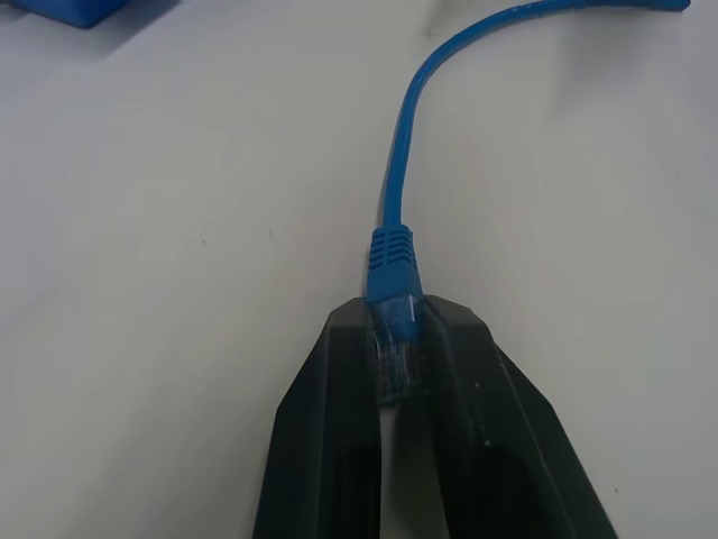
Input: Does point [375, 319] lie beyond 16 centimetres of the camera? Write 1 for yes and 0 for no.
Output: 0
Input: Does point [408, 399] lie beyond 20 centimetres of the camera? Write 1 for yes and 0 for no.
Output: 0
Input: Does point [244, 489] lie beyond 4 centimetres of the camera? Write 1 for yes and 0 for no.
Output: 1
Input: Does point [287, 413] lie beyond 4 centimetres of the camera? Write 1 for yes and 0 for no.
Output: 1
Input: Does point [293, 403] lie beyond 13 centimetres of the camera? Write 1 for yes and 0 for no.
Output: 0
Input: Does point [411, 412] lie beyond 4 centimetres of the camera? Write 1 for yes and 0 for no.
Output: 1
